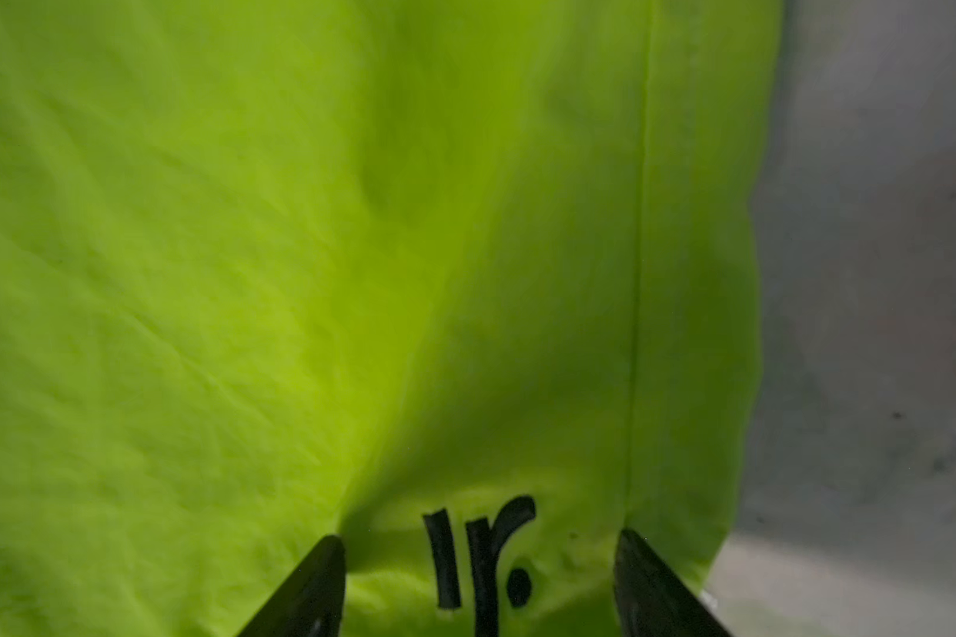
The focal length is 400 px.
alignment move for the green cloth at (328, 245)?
left 0.030 meters and up 0.063 meters
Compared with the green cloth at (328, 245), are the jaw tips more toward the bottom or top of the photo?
bottom
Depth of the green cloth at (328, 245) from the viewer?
about 0.087 meters
